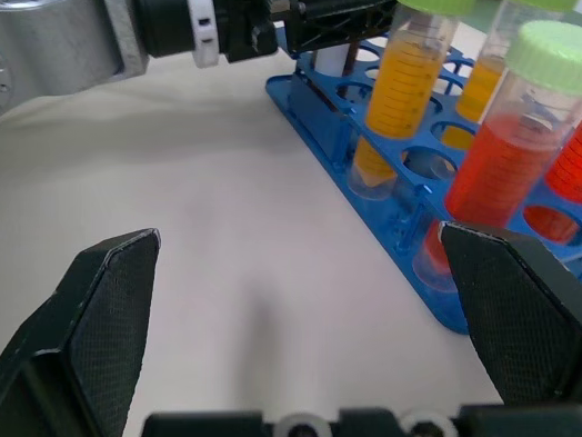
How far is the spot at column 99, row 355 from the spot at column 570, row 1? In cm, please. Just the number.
24.8

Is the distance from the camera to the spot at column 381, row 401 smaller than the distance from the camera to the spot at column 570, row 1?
Yes

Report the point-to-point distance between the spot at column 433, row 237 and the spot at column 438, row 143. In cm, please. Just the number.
5.6

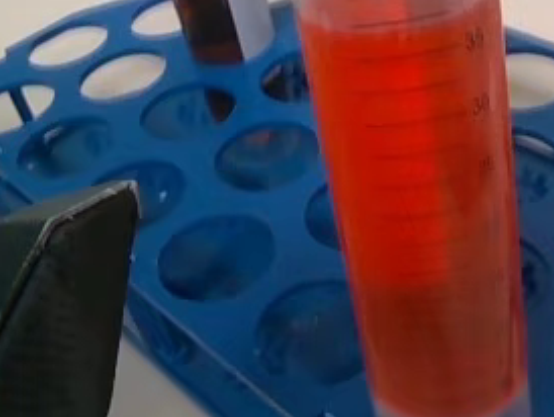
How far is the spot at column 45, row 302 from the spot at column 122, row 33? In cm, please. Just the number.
21.0

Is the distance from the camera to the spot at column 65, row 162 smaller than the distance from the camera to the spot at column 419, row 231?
No

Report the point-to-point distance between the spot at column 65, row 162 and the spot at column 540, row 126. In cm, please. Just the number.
13.0

